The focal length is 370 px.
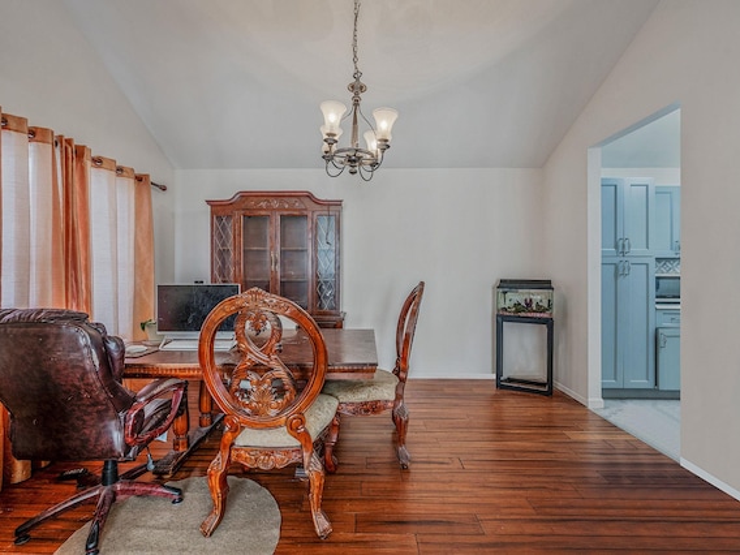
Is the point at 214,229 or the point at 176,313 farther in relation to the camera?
the point at 214,229

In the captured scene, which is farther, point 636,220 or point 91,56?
point 636,220

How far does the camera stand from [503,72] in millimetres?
2950

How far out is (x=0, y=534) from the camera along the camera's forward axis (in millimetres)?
1535

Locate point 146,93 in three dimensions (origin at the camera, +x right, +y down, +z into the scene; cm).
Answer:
(-184, -152, 300)

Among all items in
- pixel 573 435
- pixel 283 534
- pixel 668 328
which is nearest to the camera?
pixel 283 534

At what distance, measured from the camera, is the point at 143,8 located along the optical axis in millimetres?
2453

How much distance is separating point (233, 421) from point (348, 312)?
2.41 m

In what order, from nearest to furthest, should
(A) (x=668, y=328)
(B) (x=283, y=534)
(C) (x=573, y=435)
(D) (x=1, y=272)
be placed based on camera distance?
(B) (x=283, y=534)
(D) (x=1, y=272)
(C) (x=573, y=435)
(A) (x=668, y=328)

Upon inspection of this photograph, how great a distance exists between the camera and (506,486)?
77.2 inches

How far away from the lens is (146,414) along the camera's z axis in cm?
162

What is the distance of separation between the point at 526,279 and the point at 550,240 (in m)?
0.44

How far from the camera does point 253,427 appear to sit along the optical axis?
151 cm

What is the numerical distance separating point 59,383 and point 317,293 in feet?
7.41

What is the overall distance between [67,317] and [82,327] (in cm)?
10

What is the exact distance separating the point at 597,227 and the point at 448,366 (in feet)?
6.07

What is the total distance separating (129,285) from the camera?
114 inches

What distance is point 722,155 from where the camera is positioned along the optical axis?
2.01m

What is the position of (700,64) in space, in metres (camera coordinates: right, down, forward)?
(1.80, -1.16, 2.12)

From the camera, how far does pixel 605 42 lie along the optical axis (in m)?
2.66

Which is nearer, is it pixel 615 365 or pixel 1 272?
pixel 1 272

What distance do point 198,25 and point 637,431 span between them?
418 cm

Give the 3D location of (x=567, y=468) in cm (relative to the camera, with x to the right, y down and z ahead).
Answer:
(111, 108, 216)
